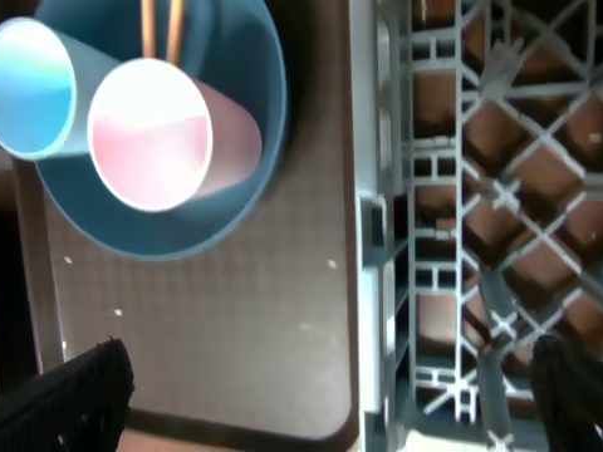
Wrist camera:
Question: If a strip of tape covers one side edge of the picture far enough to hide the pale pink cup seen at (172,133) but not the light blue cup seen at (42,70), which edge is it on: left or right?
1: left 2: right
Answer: 2

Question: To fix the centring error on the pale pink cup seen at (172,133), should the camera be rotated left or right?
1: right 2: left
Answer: 2

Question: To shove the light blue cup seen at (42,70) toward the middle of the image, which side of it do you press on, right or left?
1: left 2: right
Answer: 1

